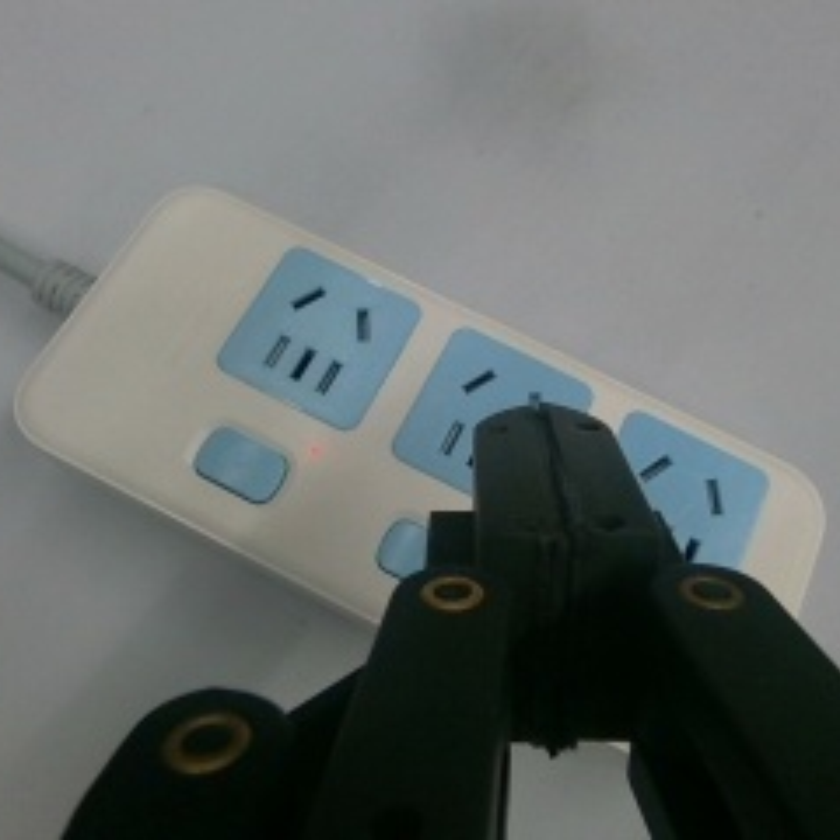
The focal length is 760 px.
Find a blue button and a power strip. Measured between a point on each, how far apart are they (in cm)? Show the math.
Blue button: pixel (236, 463), depth ≈ 15.6 cm
Power strip: pixel (260, 383), depth ≈ 16.2 cm
Offset in the image plane ≈ 1.7 cm
Depth offset = 16.2 - 15.6 = 0.6 cm
Straight-line distance = √(offset in the image plane² + depth offset²) = √(1.7² + 0.6²) = 1.8 cm
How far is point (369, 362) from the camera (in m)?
0.165
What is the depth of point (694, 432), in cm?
16.7
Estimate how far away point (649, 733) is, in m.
0.073
